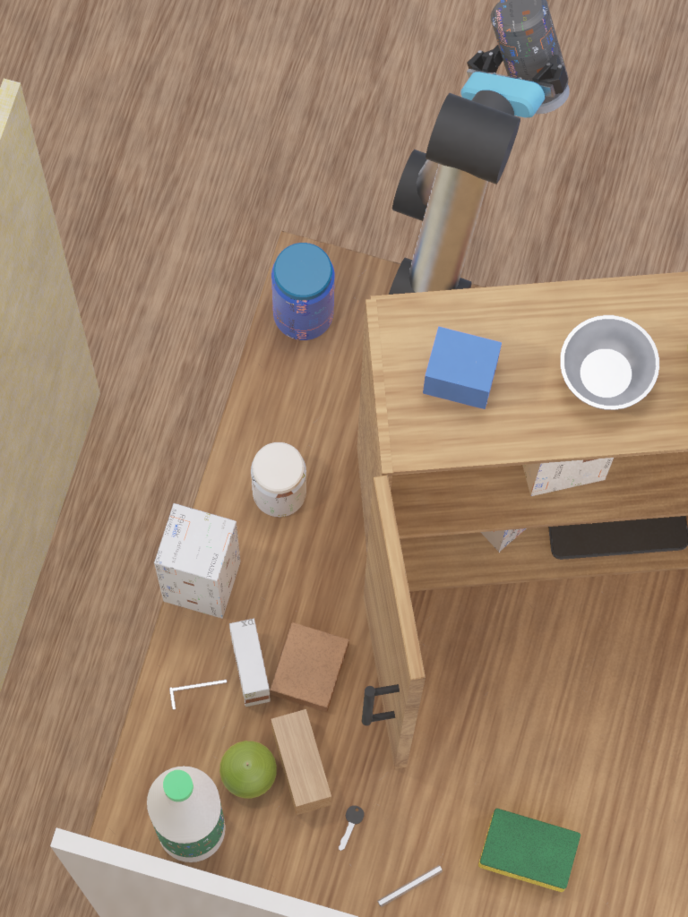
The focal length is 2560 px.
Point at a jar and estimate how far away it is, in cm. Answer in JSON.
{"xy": [528, 42], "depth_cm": 295.6}
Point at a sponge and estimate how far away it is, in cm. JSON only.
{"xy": [529, 850], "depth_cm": 282.2}
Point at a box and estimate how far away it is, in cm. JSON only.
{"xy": [198, 561], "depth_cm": 276.0}
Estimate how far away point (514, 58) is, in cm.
297.9
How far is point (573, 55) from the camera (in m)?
4.16
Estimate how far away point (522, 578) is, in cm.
293.5
